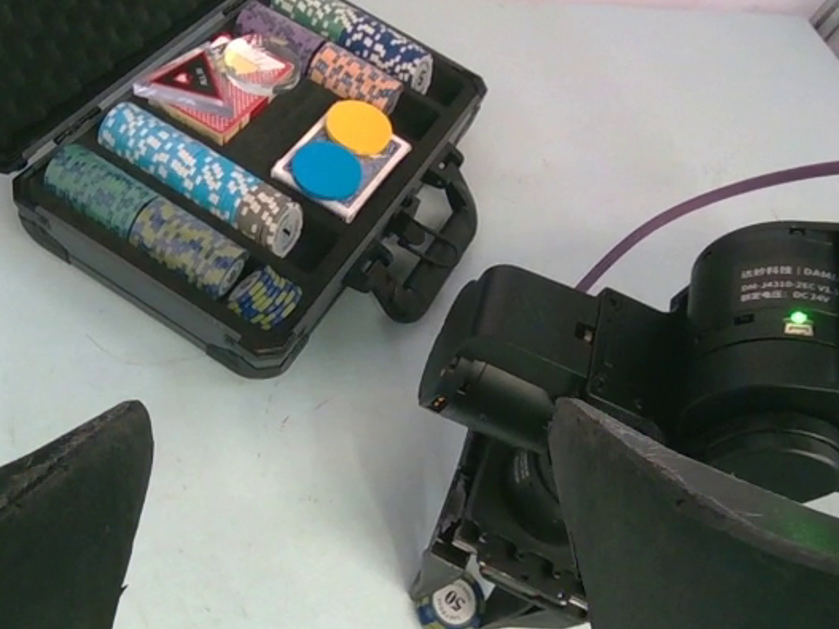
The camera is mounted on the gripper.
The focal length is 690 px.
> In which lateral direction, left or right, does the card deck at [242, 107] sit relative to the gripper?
left
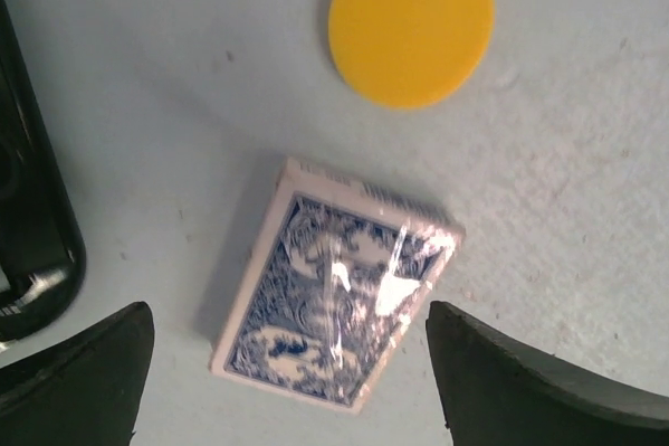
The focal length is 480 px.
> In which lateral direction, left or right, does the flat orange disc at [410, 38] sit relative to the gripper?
right
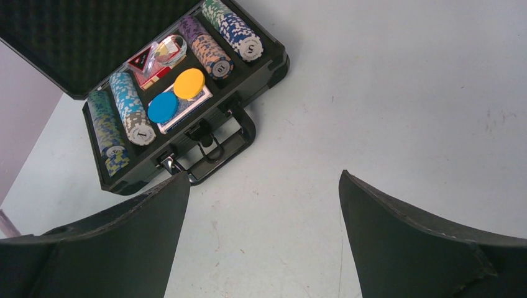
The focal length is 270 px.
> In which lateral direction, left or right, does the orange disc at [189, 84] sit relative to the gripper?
left
